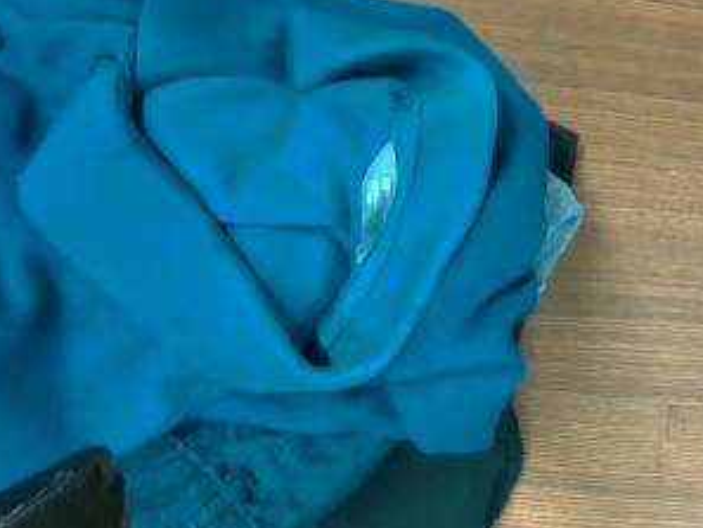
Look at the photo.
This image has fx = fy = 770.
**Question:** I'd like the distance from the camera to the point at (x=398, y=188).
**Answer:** I'd estimate 28.5 centimetres.

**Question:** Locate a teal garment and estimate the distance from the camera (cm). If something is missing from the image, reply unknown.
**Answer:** (x=240, y=192), 29.7 centimetres

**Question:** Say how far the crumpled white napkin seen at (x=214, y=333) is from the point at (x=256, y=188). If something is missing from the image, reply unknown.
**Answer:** unknown

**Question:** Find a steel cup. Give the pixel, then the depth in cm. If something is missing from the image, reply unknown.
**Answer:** unknown

